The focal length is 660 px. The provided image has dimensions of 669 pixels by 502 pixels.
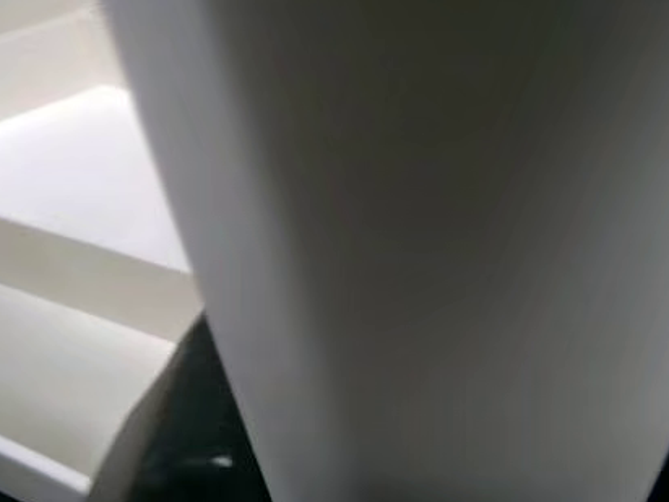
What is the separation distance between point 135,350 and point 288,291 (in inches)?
6.70

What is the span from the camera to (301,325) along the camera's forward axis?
2.48 inches

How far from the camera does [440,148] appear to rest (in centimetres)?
5.0

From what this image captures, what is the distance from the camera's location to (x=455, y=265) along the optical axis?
0.056 meters

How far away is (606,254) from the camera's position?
56 millimetres

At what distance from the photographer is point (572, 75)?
0.047 meters

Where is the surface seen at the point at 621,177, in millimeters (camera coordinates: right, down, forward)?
(23, -6, 52)

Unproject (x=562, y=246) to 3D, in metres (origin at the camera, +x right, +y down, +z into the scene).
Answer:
(0.019, 0.000, 0.055)

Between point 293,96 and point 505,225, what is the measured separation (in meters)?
0.020

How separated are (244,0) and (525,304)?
0.113 feet

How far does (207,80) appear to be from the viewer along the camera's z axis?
5.4 centimetres

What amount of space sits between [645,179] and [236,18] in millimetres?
35

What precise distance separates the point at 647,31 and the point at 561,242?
18 mm

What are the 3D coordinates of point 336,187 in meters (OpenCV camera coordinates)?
(0.000, -0.005, 0.054)

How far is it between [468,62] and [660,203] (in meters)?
0.022

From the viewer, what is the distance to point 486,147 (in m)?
0.050

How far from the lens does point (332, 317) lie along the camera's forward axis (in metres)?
0.061

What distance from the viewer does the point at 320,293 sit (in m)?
0.060
